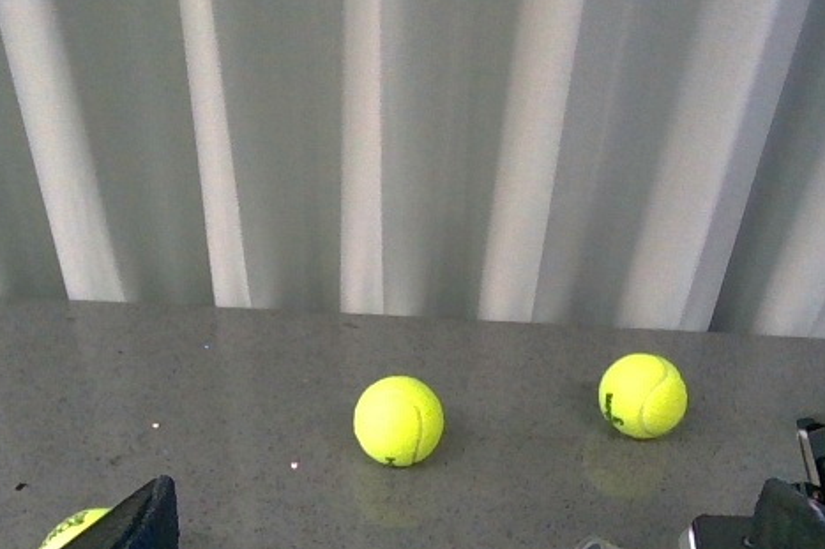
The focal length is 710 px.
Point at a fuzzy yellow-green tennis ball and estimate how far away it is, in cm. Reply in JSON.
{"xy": [398, 419], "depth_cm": 50.9}
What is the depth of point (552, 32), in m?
0.593
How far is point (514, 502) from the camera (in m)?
0.511
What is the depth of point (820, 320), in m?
0.745
